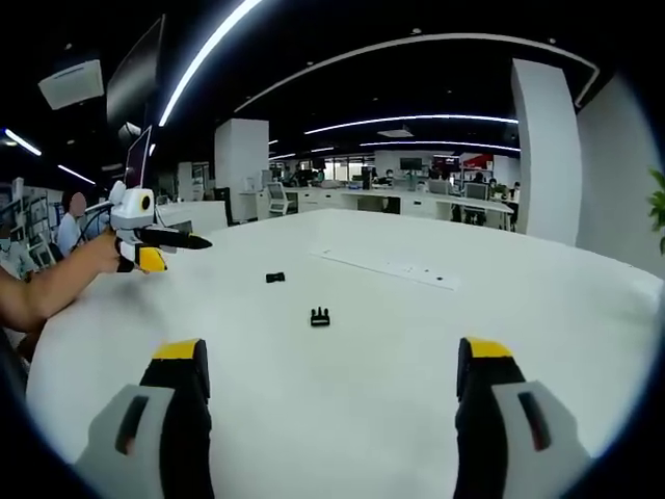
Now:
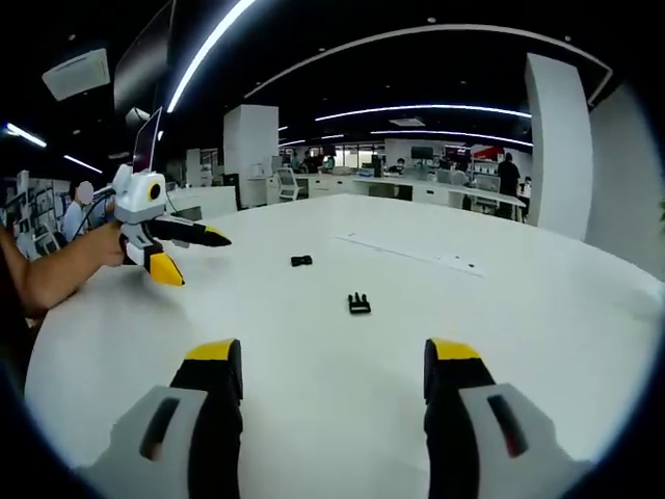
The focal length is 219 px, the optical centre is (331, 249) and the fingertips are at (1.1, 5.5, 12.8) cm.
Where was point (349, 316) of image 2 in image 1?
[310, 328]
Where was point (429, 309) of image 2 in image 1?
[390, 321]
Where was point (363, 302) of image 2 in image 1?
[324, 315]
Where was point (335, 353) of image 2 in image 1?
[294, 361]
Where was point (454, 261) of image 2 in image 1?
[423, 274]
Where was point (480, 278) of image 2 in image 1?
[449, 290]
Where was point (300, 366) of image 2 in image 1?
[263, 371]
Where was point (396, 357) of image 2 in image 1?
[357, 367]
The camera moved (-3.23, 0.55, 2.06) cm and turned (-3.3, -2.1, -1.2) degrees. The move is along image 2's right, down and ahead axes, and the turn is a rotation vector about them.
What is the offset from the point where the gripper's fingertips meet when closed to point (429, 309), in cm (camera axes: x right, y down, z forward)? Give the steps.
In image 1: (390, 321)
Lens distortion: too large to triangulate
Depth by eye: about 20.1 cm
Right of the camera: about 10.0 cm
Down from the camera: about 6.1 cm
Offset = (right, down, depth) - fingertips = (10.0, 6.1, 20.1) - (1.1, 5.5, 12.8) = (8.9, 0.6, 7.3) cm
Between the fingers? no
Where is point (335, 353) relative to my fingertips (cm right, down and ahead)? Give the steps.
In image 1: (294, 361)
Lens distortion: too large to triangulate
Depth by eye: about 15.5 cm
Right of the camera: about 0.3 cm
Down from the camera: about 8.1 cm
Offset = (right, down, depth) - fingertips = (0.3, 8.1, 15.5) - (1.1, 5.5, 12.8) = (-0.8, 2.6, 2.7) cm
Between the fingers? no
